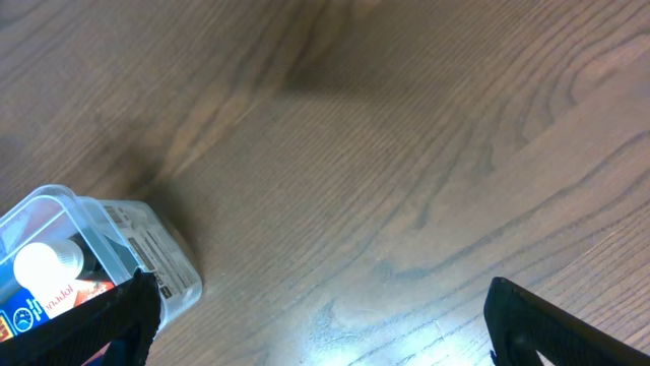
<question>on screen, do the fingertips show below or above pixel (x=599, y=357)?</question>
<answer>above</answer>
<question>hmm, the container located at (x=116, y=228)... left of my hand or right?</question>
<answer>left</answer>
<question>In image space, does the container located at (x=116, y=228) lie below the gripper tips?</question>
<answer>no</answer>
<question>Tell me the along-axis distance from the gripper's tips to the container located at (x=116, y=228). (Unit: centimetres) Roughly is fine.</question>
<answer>13 centimetres</answer>
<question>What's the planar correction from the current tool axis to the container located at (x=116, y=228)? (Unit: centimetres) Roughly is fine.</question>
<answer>left: 15 centimetres / down: 6 centimetres</answer>
